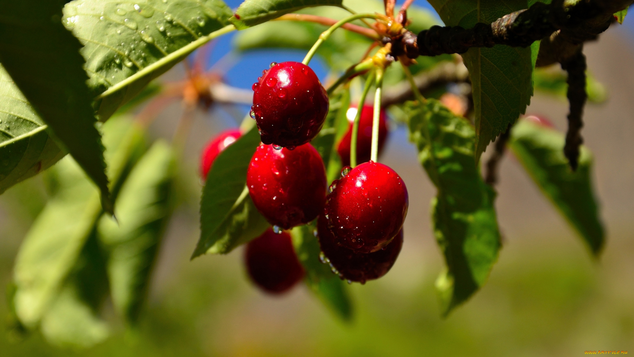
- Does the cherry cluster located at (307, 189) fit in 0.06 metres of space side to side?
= yes
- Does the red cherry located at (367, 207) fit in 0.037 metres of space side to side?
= yes
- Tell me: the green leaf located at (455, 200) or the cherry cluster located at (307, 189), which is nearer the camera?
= cherry cluster
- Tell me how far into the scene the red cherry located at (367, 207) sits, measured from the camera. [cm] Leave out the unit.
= 13.3
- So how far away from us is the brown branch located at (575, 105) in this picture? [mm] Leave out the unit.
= 165
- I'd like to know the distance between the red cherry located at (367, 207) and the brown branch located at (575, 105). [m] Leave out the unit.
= 0.075
